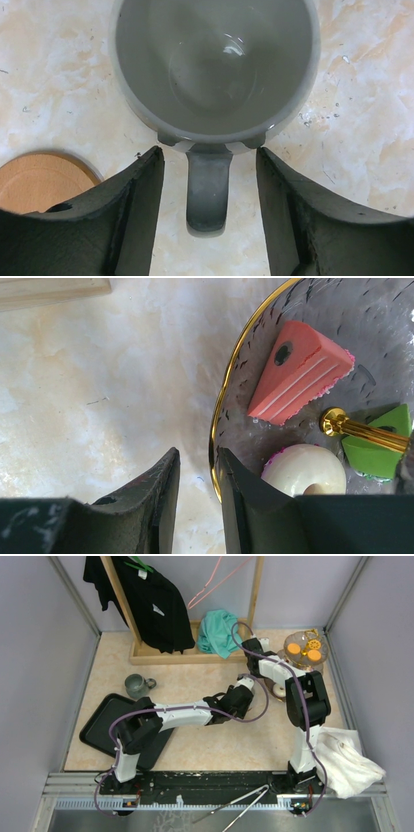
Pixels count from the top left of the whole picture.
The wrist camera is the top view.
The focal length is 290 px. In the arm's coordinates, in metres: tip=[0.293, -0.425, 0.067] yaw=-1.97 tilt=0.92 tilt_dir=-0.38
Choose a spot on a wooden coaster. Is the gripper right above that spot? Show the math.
Wooden coaster: pixel (37, 180)
Where the gripper would land: (209, 154)
Error right in the picture ≈ -0.120 m
Error up in the picture ≈ -0.022 m
Picture right, in the arm's axes = (cos(yaw), sin(yaw)) = (cos(-1.97), sin(-1.97)) = (-0.389, -0.921)
Picture up, in the arm's axes = (-sin(yaw), cos(yaw)) = (0.921, -0.389)
Move = error right * picture right + error up * picture up = -0.120 * (-0.389, -0.921) + (-0.022) * (0.921, -0.389) = (0.026, 0.119) m
Goal = tip + move = (0.293, -0.425) + (0.026, 0.119) = (0.319, -0.306) m
Length of the move = sqrt(0.026^2 + 0.119^2) = 0.122 m
Lined up (within 0.02 m)? 0.122 >= 0.02, so no
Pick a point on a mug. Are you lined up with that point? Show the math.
Mug: pixel (216, 45)
Where the gripper would land: (209, 154)
Error right in the picture ≈ 0.003 m
Error up in the picture ≈ 0.062 m
Picture right, in the arm's axes = (cos(yaw), sin(yaw)) = (cos(-1.97), sin(-1.97)) = (-0.389, -0.921)
Picture up, in the arm's axes = (-sin(yaw), cos(yaw)) = (0.921, -0.389)
Move = error right * picture right + error up * picture up = 0.003 * (-0.389, -0.921) + 0.062 * (0.921, -0.389) = (0.056, -0.027) m
Goal = tip + move = (0.293, -0.425) + (0.056, -0.027) = (0.349, -0.452) m
Length of the move = sqrt(0.056^2 + (-0.027)^2) = 0.062 m
Lined up (within 0.02 m)? 0.062 >= 0.02, so no
